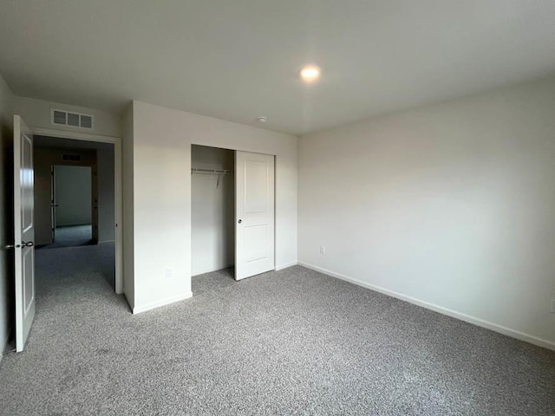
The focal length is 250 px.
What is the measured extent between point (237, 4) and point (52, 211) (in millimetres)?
7929

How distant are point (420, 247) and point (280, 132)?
277 cm

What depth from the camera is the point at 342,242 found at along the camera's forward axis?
4012mm

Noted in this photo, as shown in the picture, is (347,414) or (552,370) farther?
(552,370)

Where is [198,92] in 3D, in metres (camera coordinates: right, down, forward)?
(-0.82, -1.19, 2.62)

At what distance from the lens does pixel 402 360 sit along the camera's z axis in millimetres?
2137

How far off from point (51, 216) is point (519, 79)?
9351mm

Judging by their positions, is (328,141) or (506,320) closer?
(506,320)

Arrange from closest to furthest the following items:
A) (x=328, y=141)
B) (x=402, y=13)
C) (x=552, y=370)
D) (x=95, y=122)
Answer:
(x=402, y=13) → (x=552, y=370) → (x=95, y=122) → (x=328, y=141)

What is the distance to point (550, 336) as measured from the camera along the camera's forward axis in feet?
7.55

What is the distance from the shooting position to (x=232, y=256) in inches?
185

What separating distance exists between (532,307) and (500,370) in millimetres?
797

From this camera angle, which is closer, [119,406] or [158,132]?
[119,406]

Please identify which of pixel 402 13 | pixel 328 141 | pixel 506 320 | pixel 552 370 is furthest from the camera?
pixel 328 141

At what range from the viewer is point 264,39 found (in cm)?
173

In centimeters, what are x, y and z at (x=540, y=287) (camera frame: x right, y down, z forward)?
(242, 73, 234)

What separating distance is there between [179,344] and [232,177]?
293 centimetres

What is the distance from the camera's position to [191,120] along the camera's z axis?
3.29 m

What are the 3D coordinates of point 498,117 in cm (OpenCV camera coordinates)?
(219, -90, 252)

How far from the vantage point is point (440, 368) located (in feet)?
6.68

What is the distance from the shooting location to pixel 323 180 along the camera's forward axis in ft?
14.0

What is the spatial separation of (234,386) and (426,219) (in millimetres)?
2703

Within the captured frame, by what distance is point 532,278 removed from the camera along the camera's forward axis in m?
2.38
